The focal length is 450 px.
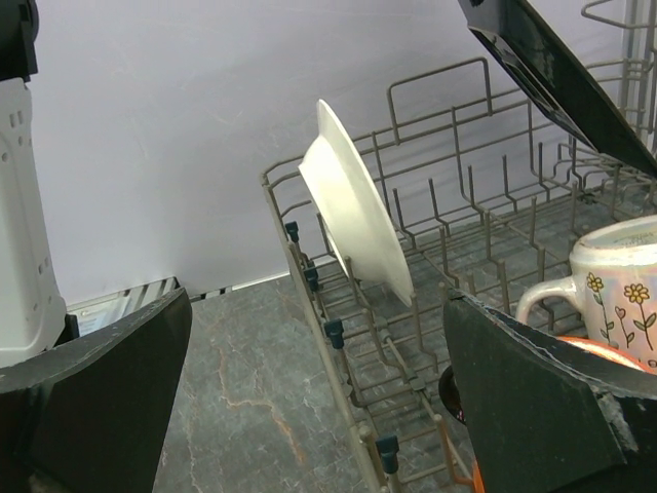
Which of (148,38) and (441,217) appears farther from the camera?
(441,217)

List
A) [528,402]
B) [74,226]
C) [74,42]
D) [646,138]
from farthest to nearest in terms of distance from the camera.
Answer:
[74,226] → [646,138] → [74,42] → [528,402]

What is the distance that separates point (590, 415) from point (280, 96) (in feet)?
1.87

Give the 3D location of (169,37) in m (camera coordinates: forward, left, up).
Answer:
(0.533, 0.193, 0.254)

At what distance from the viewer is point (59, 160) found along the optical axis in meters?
0.58

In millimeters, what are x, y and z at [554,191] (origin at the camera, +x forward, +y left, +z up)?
(635, -322, 78)

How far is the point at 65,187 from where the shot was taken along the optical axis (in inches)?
23.59

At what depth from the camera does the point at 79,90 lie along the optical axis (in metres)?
0.55

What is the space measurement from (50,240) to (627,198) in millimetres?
780

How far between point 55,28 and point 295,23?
0.28m

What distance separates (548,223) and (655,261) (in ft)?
1.19

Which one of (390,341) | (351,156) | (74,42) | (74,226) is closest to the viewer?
(351,156)

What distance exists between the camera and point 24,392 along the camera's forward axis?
0.07m

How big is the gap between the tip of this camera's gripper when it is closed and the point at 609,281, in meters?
0.18

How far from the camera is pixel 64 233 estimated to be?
2.061 ft

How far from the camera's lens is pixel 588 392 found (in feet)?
0.23

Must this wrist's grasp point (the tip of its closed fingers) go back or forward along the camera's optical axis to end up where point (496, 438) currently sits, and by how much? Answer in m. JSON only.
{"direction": "back", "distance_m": 0.044}

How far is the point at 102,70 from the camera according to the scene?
1.771ft

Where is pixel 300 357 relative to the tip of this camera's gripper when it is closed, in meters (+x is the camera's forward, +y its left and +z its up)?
(0.315, 0.025, -0.099)

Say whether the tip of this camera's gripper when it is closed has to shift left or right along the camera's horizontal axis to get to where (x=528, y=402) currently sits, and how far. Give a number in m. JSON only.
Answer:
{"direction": "right", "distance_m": 0.044}

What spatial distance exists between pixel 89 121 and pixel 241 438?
17.34 inches

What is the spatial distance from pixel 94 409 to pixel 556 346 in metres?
0.10

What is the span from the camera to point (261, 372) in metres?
0.46

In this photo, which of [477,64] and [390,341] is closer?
[390,341]

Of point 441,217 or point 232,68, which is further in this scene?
point 441,217

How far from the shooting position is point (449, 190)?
0.63 metres

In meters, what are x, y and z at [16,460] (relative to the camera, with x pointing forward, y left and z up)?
(0.064, 0.046, -0.032)
